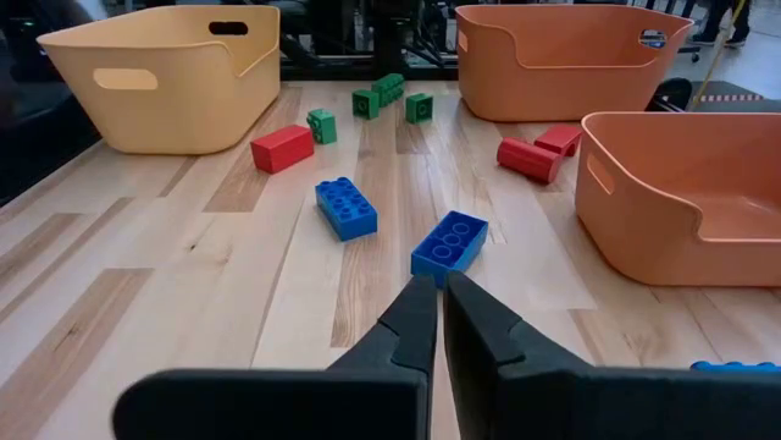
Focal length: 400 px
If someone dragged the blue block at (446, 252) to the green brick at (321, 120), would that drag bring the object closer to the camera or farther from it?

farther

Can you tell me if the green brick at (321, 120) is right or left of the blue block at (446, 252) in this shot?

left

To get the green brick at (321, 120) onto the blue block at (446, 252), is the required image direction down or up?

down

